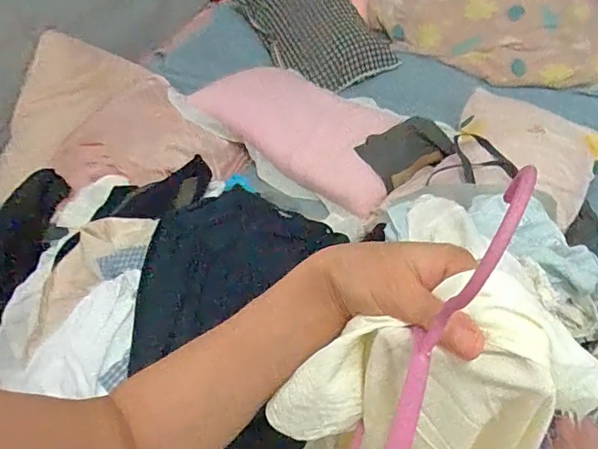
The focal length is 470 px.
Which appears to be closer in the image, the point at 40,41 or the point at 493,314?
the point at 493,314

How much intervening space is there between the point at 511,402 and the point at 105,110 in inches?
51.96

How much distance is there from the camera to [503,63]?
159.0 centimetres

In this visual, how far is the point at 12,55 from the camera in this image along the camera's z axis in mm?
1337

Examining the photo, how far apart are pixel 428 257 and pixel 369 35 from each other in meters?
1.75

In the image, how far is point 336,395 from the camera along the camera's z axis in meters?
0.31

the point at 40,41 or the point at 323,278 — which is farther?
the point at 40,41

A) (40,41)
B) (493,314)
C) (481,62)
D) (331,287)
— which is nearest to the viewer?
(493,314)

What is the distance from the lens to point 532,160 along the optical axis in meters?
1.23

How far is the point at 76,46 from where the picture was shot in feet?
4.60

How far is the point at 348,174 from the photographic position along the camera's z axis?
133.7 cm

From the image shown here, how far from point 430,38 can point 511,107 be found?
1.806 ft

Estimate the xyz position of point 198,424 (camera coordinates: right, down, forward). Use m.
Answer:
(-0.070, 0.143, 0.341)

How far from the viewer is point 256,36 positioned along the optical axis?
1.79m

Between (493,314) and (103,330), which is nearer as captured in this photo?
(493,314)

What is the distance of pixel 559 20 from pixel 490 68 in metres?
0.27

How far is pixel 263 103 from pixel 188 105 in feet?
0.72

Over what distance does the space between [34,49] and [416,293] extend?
144.0 cm

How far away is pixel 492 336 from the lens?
230 millimetres

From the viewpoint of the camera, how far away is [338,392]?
1.002ft

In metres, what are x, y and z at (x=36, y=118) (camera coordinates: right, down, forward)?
(-0.719, -0.289, 1.393)

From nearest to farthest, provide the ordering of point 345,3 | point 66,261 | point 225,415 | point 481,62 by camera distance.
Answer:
1. point 225,415
2. point 66,261
3. point 481,62
4. point 345,3

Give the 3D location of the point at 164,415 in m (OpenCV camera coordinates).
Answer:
(-0.095, 0.137, 0.343)
